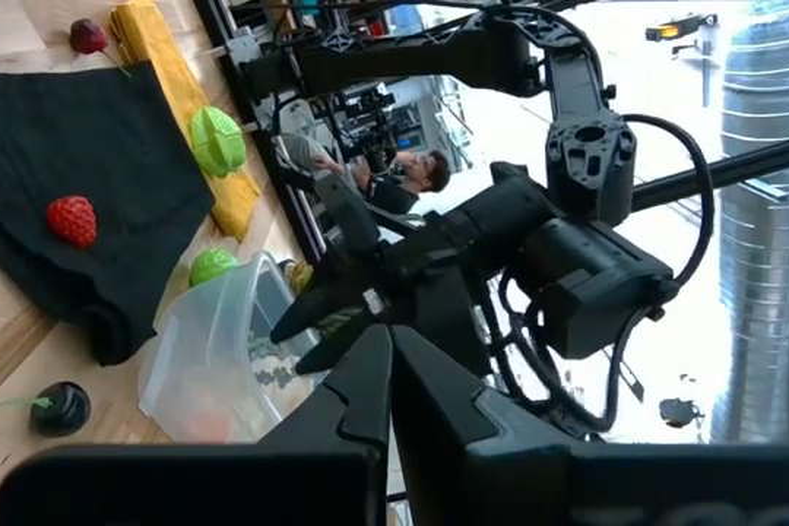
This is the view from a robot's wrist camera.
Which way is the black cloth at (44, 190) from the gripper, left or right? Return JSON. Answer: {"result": "left"}
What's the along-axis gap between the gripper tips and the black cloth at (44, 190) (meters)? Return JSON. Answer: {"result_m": 0.160}
